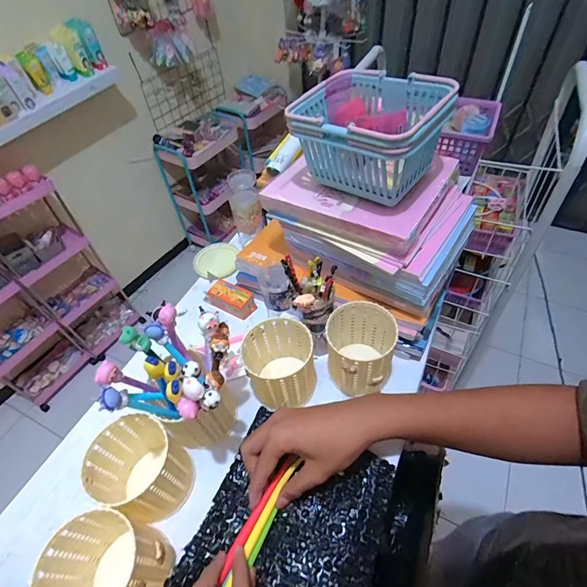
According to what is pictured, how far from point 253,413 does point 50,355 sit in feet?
5.371

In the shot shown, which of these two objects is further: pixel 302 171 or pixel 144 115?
pixel 144 115

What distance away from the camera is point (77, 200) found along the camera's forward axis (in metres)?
1.689

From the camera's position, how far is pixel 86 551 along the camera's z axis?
14.06 inches

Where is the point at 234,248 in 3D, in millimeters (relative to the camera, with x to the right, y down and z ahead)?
(-109, -85, 669)

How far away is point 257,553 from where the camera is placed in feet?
1.227

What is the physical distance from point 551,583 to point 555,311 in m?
1.775

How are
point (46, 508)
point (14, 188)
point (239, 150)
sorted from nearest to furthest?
point (46, 508) < point (14, 188) < point (239, 150)

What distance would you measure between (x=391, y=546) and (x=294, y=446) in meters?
0.449

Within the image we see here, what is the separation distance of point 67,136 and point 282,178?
147.7 cm

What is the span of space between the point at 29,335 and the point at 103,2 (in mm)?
1327

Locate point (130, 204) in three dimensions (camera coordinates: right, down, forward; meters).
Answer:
(-0.848, -0.465, 1.872)

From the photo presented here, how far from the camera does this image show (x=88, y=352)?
1.727 m

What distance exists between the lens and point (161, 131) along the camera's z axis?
175.5 cm

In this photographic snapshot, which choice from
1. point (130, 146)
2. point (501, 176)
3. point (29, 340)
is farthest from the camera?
point (130, 146)

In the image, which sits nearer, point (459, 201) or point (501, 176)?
point (459, 201)

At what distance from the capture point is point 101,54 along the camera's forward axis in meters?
1.308

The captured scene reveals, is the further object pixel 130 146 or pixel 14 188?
pixel 130 146

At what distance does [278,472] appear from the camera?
403 millimetres

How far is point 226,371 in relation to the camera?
1.696 ft

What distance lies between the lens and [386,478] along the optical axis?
16.03 inches

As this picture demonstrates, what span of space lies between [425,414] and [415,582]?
45.0cm

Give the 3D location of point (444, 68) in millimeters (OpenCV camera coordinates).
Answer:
(821, -1222, 1916)
